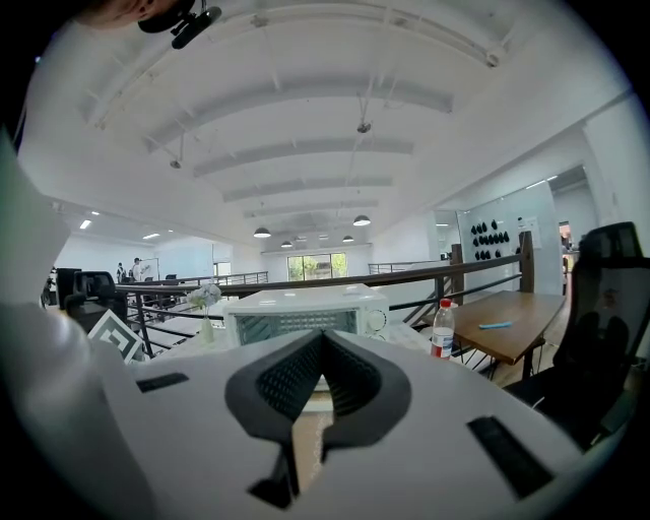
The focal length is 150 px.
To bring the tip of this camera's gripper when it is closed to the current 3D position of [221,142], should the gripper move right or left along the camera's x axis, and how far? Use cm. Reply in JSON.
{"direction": "left", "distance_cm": 211.5}

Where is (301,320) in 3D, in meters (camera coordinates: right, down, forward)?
(-0.102, 0.263, 0.596)

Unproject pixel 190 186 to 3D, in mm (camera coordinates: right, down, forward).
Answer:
(-3823, -1977, 3244)

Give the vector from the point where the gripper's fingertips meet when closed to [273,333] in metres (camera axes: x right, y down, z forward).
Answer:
(-0.192, 0.241, 0.422)

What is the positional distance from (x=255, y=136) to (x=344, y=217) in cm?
463.0

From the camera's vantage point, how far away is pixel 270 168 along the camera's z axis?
3521mm

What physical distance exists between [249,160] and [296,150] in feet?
3.617

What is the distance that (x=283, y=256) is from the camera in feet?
22.590

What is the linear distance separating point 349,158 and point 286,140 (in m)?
1.588

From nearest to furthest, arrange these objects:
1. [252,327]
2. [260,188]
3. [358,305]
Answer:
[358,305], [252,327], [260,188]

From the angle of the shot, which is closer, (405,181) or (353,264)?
(405,181)

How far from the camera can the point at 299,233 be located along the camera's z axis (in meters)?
6.859

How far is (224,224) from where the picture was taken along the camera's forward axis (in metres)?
4.924

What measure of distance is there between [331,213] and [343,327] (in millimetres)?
5932

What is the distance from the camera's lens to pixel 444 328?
0.362m

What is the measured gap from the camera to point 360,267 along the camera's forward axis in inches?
262.74

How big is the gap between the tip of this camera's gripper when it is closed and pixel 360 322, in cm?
28.2

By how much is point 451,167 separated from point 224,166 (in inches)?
187.49

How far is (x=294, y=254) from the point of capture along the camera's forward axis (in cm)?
679.3

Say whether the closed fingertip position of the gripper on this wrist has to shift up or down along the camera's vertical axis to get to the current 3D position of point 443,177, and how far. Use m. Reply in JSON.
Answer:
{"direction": "up", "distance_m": 1.573}

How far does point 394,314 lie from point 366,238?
4838mm

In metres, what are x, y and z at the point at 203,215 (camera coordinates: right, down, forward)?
(-3.943, -1.309, 4.074)

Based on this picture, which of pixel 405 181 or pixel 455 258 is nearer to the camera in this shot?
pixel 455 258

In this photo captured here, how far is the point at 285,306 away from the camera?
1.152 ft

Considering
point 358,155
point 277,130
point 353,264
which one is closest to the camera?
point 277,130

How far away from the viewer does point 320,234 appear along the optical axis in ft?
22.496

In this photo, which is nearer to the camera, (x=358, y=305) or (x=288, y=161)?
(x=358, y=305)
